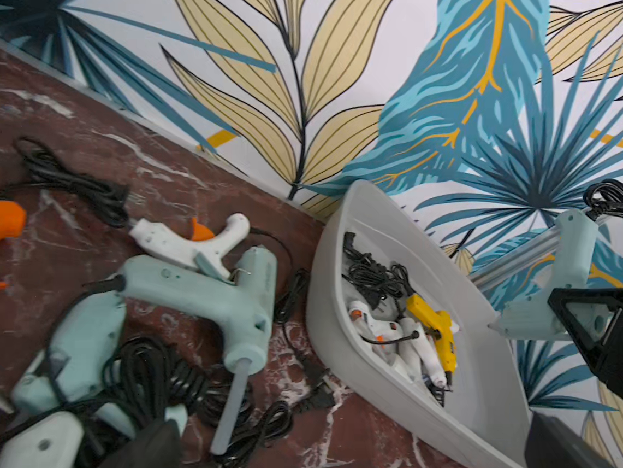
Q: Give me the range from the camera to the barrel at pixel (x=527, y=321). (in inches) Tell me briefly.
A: 13 in from the camera.
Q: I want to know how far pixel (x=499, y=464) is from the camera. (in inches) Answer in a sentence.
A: The camera is 19 in from pixel (x=499, y=464).
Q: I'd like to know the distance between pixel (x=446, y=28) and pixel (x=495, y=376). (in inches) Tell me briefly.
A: Close to 23 in.
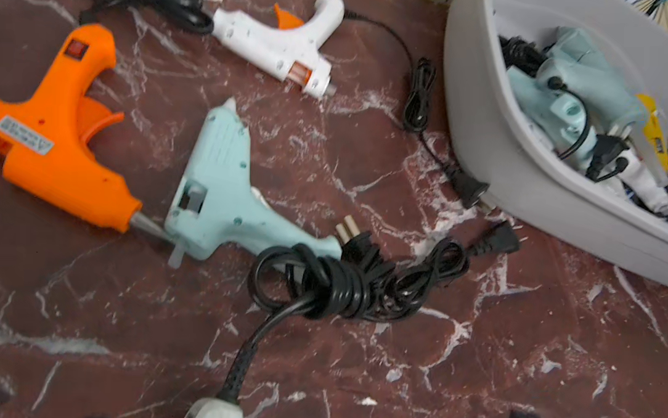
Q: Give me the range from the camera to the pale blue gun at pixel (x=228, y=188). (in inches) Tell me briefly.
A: 10 in from the camera.
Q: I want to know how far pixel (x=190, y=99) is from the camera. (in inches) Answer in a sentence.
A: The camera is 12 in from pixel (x=190, y=99).
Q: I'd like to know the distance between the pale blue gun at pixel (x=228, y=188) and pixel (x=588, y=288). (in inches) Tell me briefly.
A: Close to 15 in.
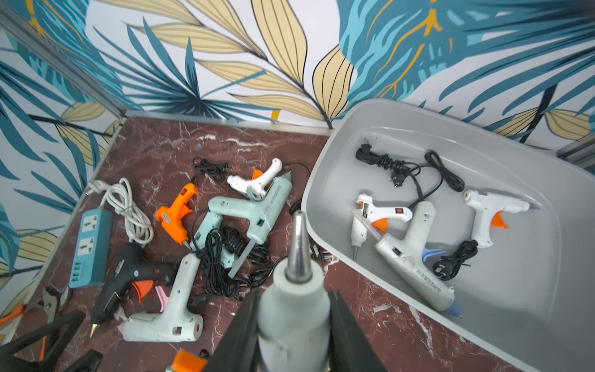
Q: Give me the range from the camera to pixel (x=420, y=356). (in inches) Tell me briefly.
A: 14 in from the camera.
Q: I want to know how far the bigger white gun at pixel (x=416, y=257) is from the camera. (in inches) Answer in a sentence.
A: The camera is 15 in from the bigger white gun at pixel (x=416, y=257).
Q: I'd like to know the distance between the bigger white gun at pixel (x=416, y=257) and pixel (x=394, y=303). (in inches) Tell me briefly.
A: Close to 4 in.
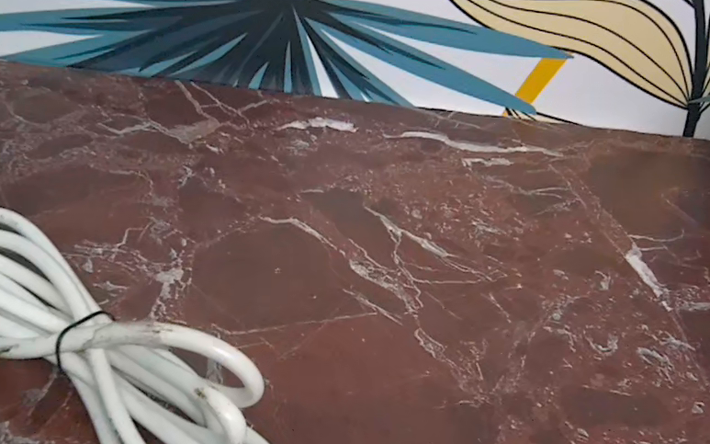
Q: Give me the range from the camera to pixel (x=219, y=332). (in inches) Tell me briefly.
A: 11 in from the camera.
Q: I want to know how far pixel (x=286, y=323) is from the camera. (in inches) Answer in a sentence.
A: The camera is 11 in from pixel (x=286, y=323).
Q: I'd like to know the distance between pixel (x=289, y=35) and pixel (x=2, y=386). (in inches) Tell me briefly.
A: Close to 13 in.
